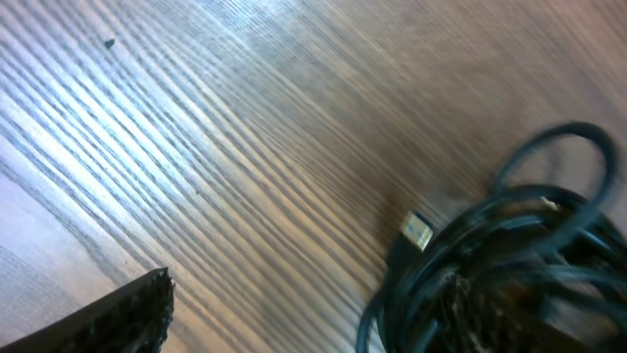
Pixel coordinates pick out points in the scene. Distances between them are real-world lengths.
pixel (473, 221) distance from pixel (373, 66): 0.087 m.
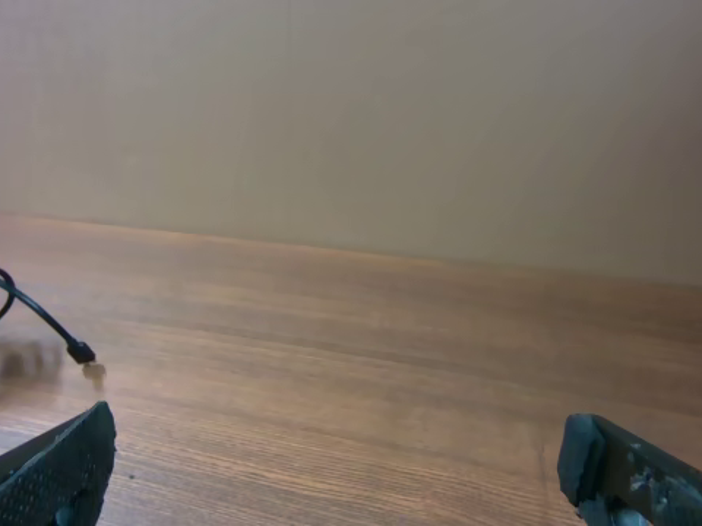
pixel (247, 449) distance from pixel (670, 111): 0.546 m.
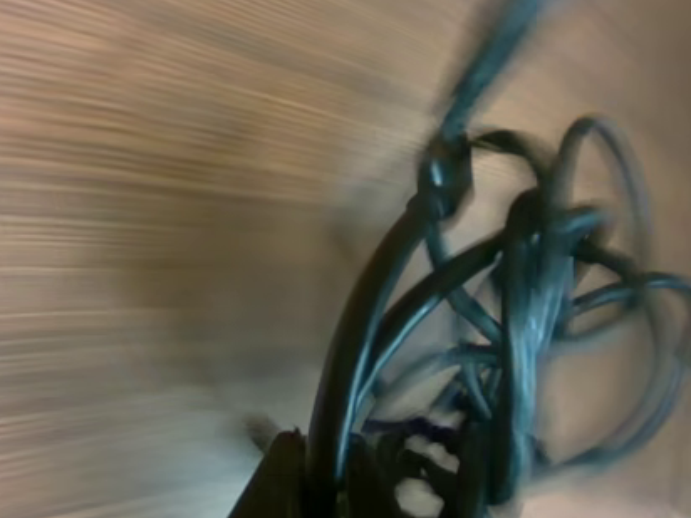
pixel (200, 423) distance from pixel (460, 25): 0.230 m.
